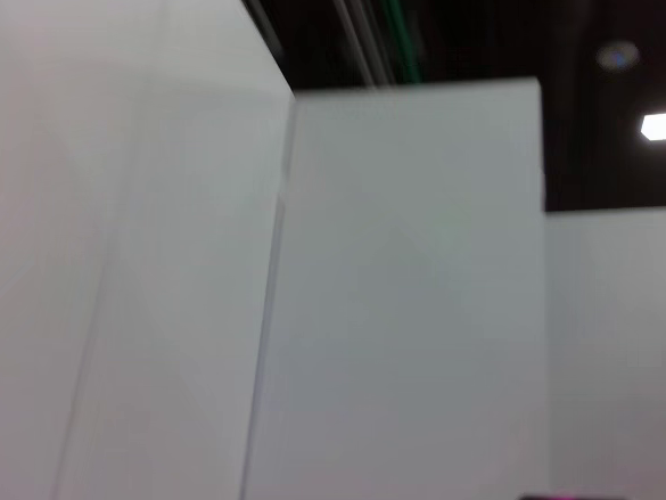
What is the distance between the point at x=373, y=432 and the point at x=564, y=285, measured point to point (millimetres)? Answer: The point at x=373, y=432 and the point at x=564, y=285 sit about 489 mm from each other.
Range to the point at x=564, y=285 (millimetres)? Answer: The depth of the point at x=564, y=285 is 1135 mm.
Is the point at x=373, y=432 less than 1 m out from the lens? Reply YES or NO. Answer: YES
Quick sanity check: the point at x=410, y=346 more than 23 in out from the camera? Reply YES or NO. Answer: YES
